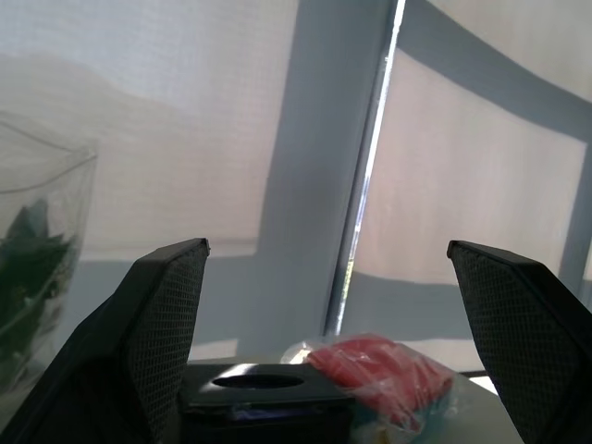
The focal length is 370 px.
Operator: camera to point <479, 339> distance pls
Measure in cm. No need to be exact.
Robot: 9 centimetres
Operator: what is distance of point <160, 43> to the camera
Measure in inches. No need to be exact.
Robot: 23 inches
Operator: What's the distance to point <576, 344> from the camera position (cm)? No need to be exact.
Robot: 6 centimetres
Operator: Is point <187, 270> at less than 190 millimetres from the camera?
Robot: Yes
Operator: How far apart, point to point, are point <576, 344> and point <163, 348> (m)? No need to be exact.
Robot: 0.07 metres
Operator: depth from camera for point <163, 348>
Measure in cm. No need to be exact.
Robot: 7 centimetres
